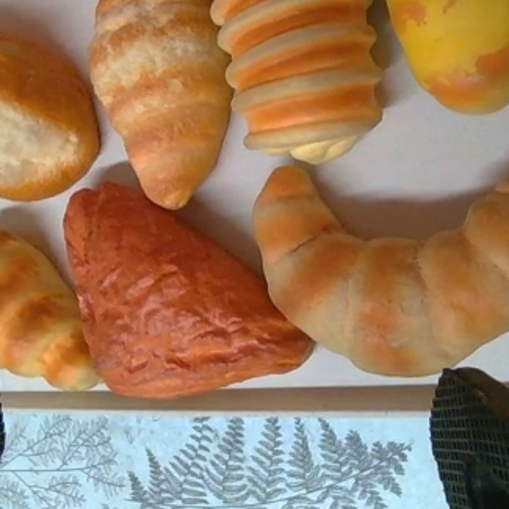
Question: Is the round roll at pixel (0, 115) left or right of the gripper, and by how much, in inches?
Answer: It's 4.3 in to the left.

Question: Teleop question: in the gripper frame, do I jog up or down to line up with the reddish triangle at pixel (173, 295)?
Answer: Move down.

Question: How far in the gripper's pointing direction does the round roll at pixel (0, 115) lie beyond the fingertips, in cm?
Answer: Around 22.7 cm forward.

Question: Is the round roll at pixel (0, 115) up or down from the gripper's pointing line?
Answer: In the gripper frame, pointing straight at the round roll at pixel (0, 115) requires the gripper to move down.

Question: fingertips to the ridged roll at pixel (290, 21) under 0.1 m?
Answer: No.

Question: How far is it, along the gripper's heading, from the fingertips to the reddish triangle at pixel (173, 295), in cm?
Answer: 14.0 cm or so.

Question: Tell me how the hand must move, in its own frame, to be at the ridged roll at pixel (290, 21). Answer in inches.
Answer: You'd move 1.2 in to the right, 1.1 in up and 6.6 in forward.

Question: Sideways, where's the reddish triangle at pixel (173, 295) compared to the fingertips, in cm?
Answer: Best guess: 1.6 cm to the left.

